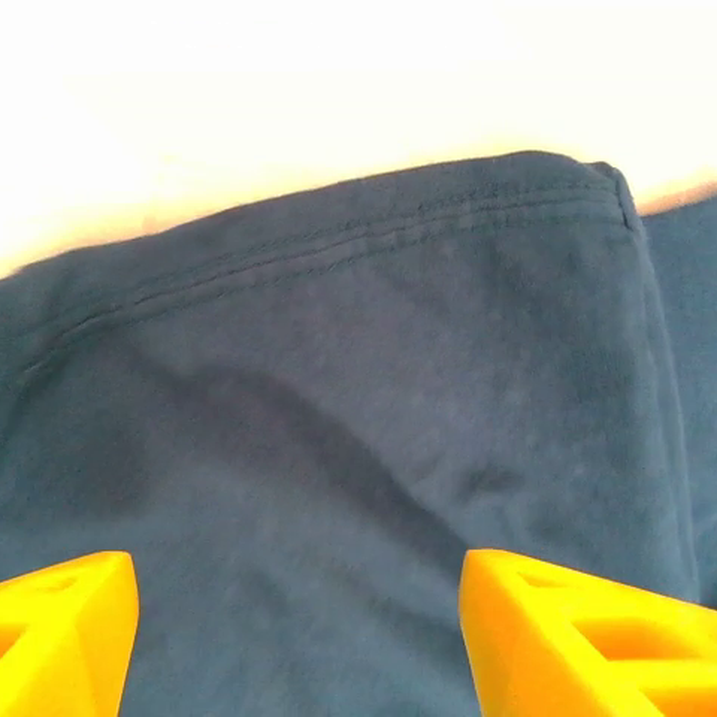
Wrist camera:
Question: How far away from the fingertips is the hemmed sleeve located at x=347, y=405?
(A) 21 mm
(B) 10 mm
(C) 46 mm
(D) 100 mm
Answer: C

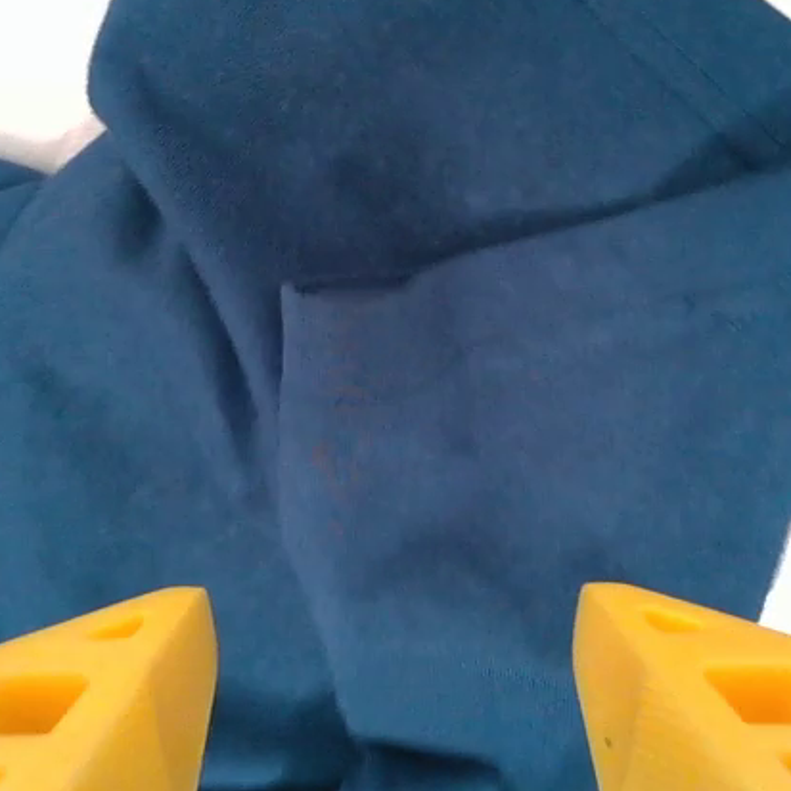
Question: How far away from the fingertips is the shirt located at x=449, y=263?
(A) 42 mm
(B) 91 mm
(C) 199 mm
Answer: B

